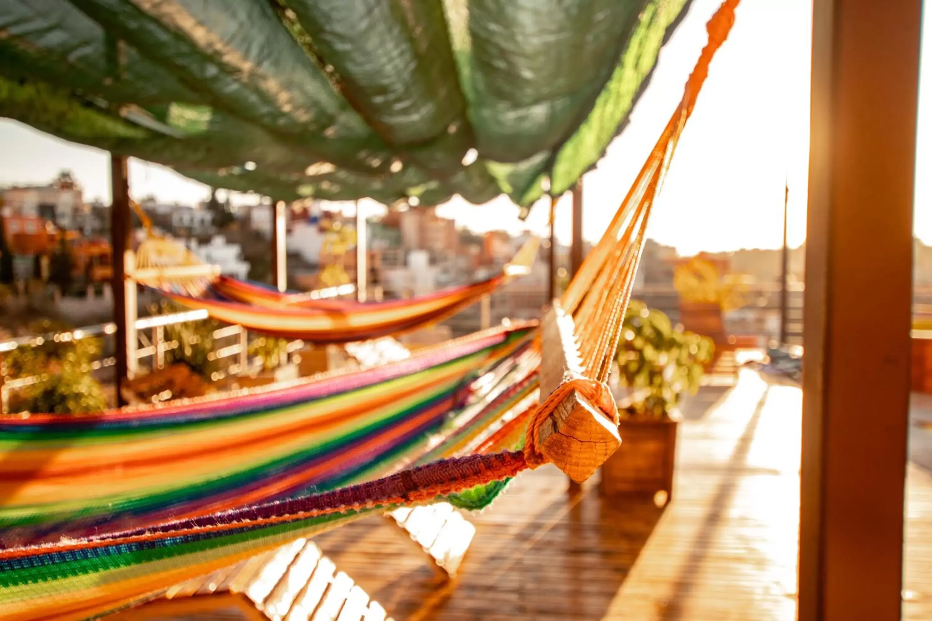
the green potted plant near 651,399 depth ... 4.8 metres
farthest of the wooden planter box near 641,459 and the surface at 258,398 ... the wooden planter box near 641,459
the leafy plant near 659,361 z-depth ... 4.7 metres
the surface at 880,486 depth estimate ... 2.4 metres
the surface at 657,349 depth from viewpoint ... 4.7 metres
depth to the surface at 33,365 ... 5.3 metres
